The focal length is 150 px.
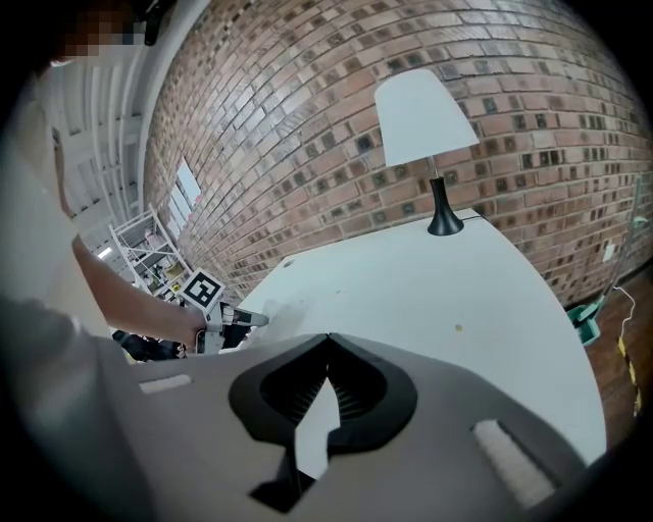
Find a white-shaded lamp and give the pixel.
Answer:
(424,117)

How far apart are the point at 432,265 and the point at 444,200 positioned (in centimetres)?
17.8

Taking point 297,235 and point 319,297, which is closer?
point 319,297

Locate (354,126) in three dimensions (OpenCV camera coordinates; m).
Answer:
(0.081, -0.397, 0.371)

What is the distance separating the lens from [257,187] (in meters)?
0.614

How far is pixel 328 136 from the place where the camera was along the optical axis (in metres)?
0.412

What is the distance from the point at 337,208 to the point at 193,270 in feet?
6.969

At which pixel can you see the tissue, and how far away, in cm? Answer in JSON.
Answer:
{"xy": [286, 315], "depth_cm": 35.4}

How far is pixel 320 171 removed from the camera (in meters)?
0.489

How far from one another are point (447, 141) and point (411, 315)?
298 millimetres

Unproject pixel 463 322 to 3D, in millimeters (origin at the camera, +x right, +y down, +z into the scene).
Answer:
(178, 82, 154)

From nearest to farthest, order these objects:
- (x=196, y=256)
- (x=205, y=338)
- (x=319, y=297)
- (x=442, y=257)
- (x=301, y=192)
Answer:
(x=205, y=338), (x=442, y=257), (x=319, y=297), (x=301, y=192), (x=196, y=256)

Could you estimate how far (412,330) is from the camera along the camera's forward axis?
18.7cm

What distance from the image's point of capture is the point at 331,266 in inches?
18.32

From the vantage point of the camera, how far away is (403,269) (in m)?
0.303

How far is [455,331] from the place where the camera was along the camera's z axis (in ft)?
0.498

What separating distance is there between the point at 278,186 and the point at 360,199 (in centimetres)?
33.8

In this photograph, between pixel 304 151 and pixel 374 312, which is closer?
pixel 374 312

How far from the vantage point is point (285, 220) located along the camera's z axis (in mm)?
664
